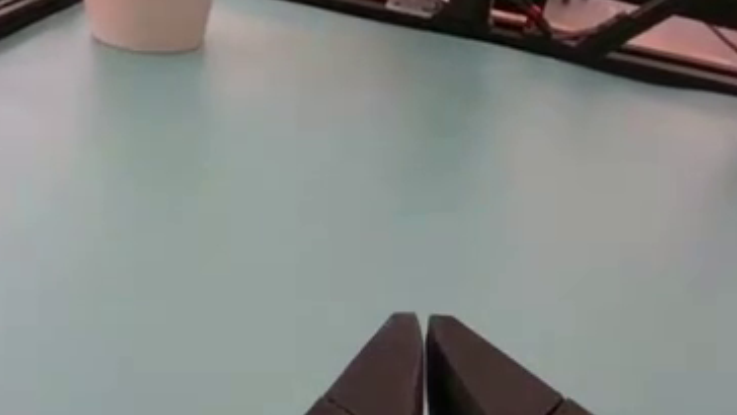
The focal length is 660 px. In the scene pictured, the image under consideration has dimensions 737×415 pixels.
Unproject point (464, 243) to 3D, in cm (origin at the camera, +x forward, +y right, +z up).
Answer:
(32.2, 4.7, -1.8)

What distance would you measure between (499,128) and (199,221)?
218 mm

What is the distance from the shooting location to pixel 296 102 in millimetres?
406

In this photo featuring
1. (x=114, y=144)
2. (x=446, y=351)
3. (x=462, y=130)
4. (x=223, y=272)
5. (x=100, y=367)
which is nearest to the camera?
(x=446, y=351)

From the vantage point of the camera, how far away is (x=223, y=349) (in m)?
0.240

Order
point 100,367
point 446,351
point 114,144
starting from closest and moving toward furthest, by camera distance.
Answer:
point 446,351
point 100,367
point 114,144

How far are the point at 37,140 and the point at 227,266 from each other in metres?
0.129

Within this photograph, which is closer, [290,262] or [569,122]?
[290,262]

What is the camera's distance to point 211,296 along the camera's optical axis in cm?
25.9

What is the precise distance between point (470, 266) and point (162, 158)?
6.36 inches

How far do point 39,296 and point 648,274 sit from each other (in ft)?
0.913

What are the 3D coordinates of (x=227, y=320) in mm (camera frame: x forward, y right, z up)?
(251, -54, -44)

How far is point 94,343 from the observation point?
231 millimetres

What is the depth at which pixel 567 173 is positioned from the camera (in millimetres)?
397

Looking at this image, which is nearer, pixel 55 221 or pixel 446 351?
pixel 446 351

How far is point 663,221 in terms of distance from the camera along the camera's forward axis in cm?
36.9

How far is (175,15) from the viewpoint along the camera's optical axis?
47.6 cm

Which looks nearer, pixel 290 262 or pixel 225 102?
pixel 290 262

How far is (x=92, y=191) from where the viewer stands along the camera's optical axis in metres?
0.299

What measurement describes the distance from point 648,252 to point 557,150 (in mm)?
98

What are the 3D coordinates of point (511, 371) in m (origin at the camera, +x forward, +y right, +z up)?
(0.082, 0.018, -0.021)

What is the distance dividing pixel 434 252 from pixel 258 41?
246mm

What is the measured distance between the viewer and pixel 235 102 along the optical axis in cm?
39.2
